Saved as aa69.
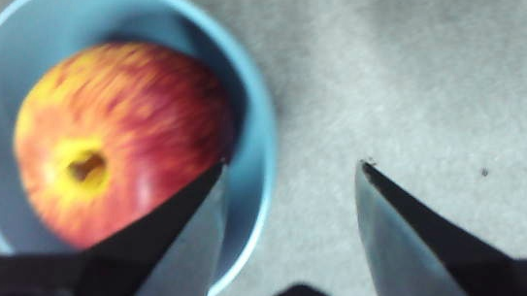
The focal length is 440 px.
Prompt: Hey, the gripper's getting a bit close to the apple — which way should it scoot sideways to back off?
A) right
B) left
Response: A) right

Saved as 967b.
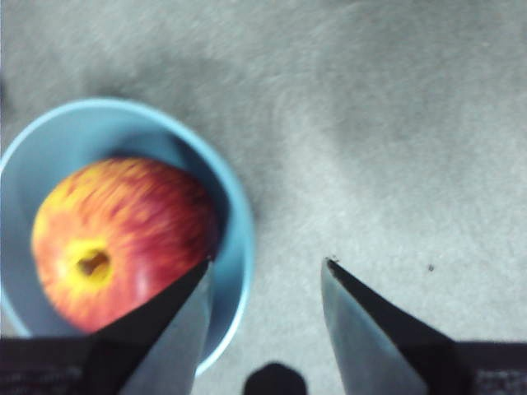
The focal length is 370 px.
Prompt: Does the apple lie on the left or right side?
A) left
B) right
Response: A) left

